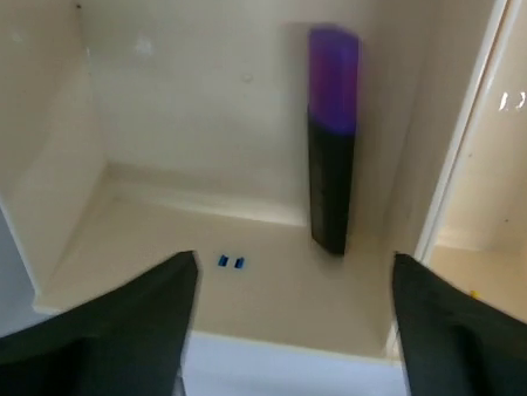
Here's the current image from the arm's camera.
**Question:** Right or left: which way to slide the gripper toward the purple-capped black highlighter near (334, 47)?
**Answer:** right

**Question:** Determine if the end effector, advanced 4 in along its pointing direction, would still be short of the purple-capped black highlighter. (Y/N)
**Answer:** N

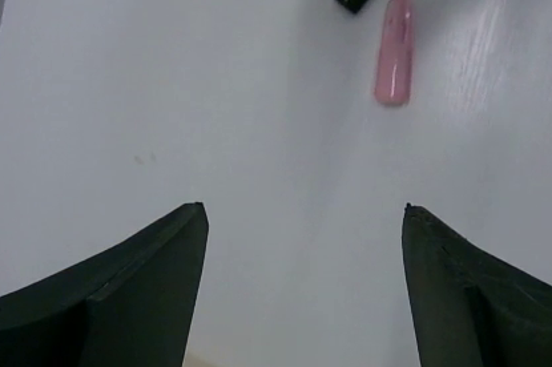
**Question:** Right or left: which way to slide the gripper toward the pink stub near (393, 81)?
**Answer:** right

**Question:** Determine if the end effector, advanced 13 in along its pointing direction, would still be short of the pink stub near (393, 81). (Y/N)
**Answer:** N

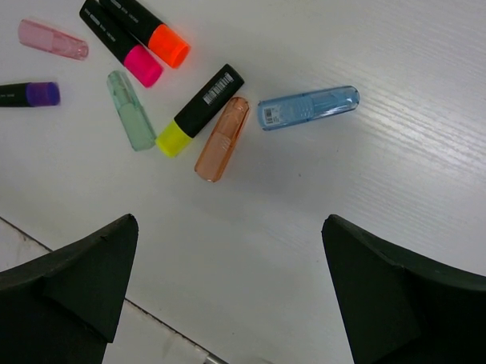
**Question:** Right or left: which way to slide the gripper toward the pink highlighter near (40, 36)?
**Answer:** left

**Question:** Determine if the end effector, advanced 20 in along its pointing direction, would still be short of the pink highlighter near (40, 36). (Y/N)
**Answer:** N

